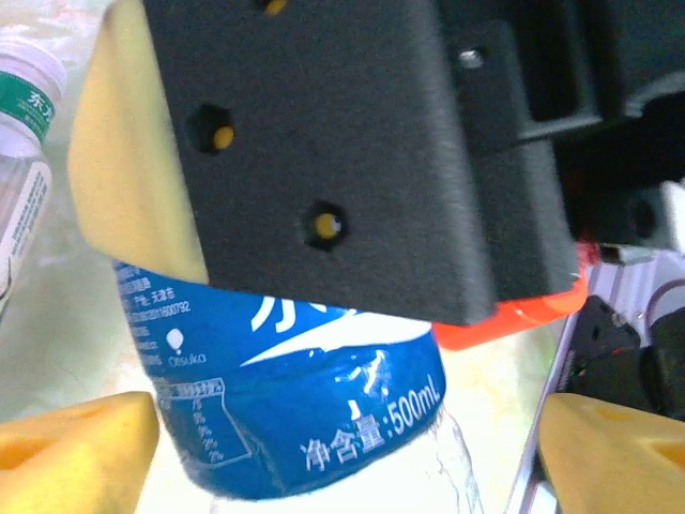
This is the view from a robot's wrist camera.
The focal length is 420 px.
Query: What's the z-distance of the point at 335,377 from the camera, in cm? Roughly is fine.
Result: ~8 cm
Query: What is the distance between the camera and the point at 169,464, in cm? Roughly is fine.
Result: ~23 cm
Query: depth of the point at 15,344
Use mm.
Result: ~223 mm
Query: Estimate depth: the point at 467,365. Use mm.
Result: ~334 mm
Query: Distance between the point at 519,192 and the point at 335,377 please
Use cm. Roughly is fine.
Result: ~5 cm
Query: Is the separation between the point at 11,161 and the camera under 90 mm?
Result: no
